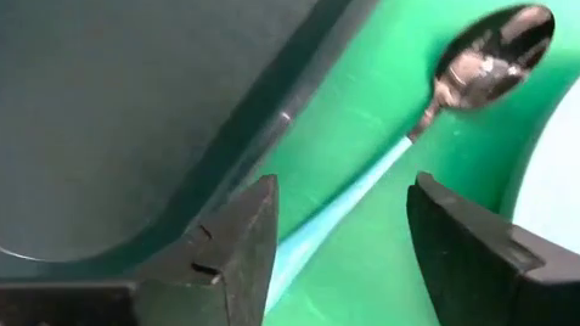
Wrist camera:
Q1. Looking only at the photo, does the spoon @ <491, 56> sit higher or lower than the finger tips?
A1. The spoon @ <491, 56> is higher in the photo.

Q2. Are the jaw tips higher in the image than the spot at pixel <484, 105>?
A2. No.

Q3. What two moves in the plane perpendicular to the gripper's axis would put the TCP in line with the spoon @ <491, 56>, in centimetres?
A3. It's 8 centimetres to the right and 2 centimetres up.

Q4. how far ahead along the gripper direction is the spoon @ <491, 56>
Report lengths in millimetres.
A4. About 107 millimetres, forward only.

